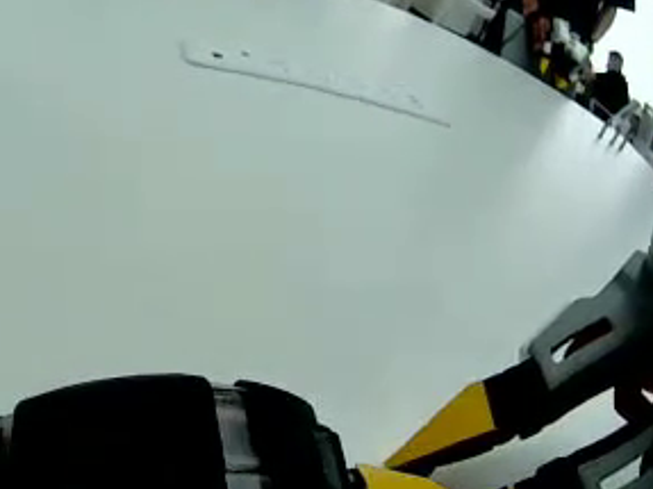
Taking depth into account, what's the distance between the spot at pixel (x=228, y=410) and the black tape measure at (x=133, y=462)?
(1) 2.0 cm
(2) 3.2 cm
(1)
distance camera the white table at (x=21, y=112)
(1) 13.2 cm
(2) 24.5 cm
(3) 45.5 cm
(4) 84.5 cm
(2)
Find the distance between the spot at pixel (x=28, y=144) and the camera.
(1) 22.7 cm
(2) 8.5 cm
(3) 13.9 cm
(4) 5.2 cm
(1)
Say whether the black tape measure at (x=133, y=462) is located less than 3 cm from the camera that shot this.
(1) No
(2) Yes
(1)
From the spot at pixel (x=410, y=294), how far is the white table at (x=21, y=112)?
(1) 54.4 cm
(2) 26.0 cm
(2)
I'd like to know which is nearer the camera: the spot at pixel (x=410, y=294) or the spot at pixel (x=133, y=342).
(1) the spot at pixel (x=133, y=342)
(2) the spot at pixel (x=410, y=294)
(1)
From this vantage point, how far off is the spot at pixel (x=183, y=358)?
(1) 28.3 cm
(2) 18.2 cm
(2)
